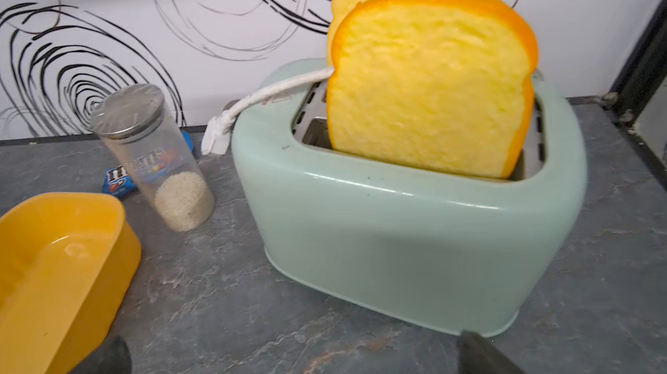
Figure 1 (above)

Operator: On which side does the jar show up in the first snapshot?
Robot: left
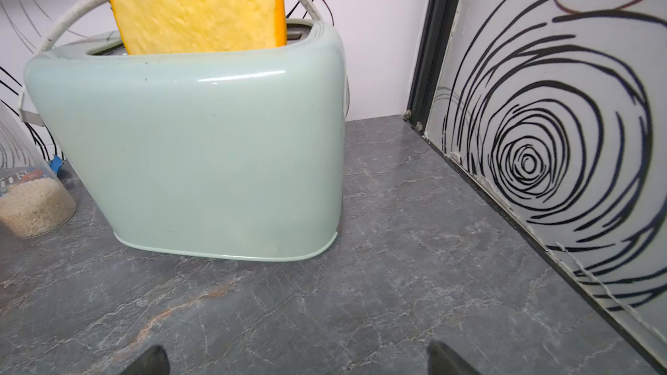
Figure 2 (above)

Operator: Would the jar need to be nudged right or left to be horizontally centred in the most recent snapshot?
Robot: right
